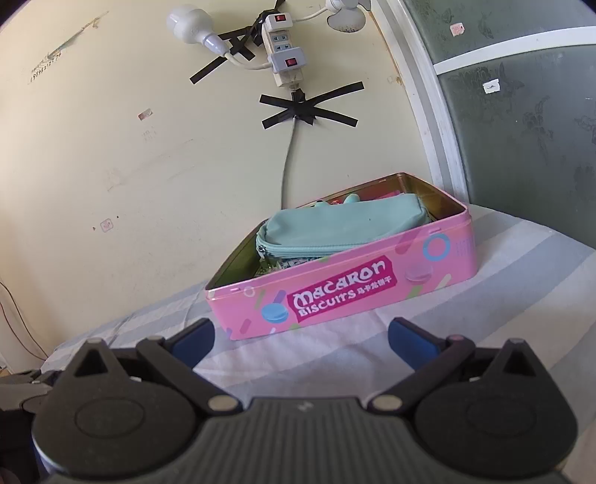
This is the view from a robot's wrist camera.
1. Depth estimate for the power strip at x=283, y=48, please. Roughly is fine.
Around 418 mm
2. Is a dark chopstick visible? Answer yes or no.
No
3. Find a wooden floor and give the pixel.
I can't find the wooden floor in this picture.
